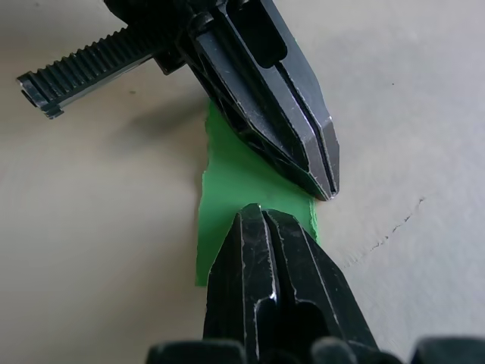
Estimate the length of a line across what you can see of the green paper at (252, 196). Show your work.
Actual size ≈ 4.1 cm
Endpoints: (202, 194), (313, 199)
Size in the image = sqrt((313 - 202)^2 + (199 - 194)^2) = 111 px
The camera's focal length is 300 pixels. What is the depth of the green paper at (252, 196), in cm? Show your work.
Depth = focal length * actual size / size in the image = 300 * 4.1 / 111 = 11.1 cm
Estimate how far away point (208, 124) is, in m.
0.122
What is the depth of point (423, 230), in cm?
11.0
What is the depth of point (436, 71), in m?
0.144
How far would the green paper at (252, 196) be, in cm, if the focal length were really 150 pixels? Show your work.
Depth = focal length * actual size / size in the image = 150 * 4.1 / 111 = 5.5 cm
